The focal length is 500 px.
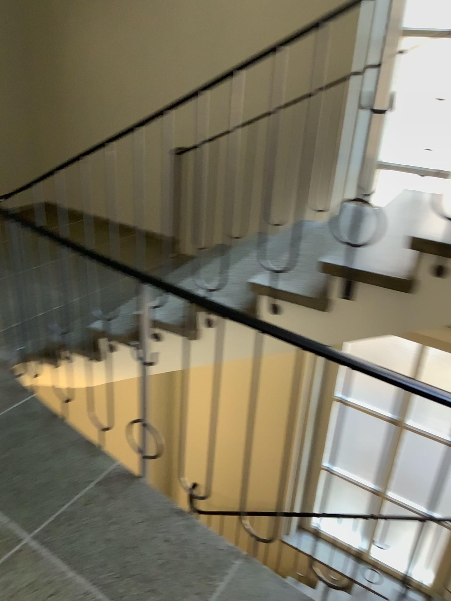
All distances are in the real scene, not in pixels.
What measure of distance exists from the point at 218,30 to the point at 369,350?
2974mm

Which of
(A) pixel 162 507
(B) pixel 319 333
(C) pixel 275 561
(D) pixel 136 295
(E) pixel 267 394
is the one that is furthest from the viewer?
(E) pixel 267 394

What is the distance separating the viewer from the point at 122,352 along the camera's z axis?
2.68 m

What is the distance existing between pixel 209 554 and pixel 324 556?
41cm

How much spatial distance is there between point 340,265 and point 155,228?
3.07 meters

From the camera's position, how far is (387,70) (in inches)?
129

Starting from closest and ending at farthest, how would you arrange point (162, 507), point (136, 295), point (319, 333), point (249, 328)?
point (162, 507) < point (319, 333) < point (249, 328) < point (136, 295)

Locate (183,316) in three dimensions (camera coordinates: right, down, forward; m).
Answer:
(-0.21, 0.11, 2.48)

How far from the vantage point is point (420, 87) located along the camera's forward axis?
11.2 ft

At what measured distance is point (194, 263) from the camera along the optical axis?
11.2 ft

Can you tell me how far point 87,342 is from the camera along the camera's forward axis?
2.64 meters

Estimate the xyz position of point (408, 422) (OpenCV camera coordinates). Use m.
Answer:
(1.58, 1.11, 4.29)

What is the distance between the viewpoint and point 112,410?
2432mm

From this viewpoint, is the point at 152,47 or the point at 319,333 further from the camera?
the point at 152,47

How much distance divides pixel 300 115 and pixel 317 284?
207 centimetres

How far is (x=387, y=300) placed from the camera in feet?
6.28

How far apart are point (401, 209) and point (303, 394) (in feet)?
7.65

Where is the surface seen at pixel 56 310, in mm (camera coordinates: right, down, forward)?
(-1125, 107, 3340)

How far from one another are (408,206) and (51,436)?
83.6 inches

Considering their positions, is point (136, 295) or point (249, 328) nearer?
point (249, 328)

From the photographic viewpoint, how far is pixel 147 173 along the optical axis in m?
4.69

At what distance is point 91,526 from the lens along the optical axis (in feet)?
6.03
